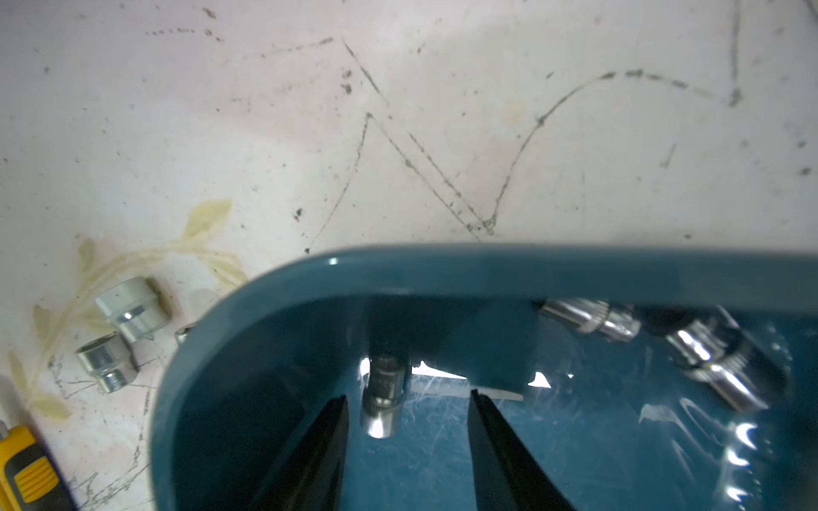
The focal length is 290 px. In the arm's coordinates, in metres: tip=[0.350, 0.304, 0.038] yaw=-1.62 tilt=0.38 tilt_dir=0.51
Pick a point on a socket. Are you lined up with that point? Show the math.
Socket: at (382, 398)
Where the gripper would land: (415, 382)
Gap right in the image ≈ -0.012 m
Gap up in the image ≈ -0.006 m
Image right, in the arm's axes = (cos(yaw), sin(yaw)) = (cos(-1.62), sin(-1.62)) = (-0.049, -0.999)
Image up, in the arm's axes = (-sin(yaw), cos(yaw)) = (0.999, -0.049)
Move = gap right · image right + gap up · image up = -0.012 · (-0.049, -0.999) + (-0.006) · (0.999, -0.049) = (-0.005, 0.012) m
Target = tip + move = (0.350, 0.304) + (-0.005, 0.012) = (0.345, 0.316) m
Distance to move = √((-0.005)² + 0.012²) = 0.013 m
Lined up (within 0.02 m)? 0.013 < 0.02, so yes
